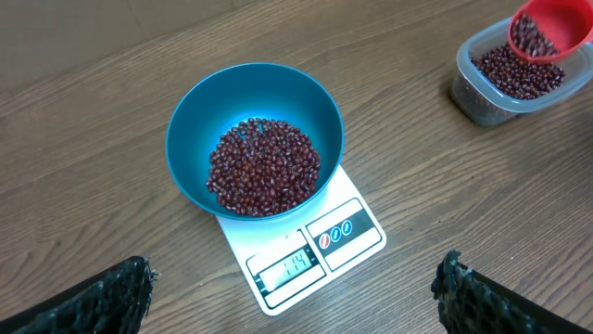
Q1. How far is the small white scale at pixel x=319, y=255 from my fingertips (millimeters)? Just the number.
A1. 233

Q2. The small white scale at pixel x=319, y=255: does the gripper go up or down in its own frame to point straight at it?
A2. down

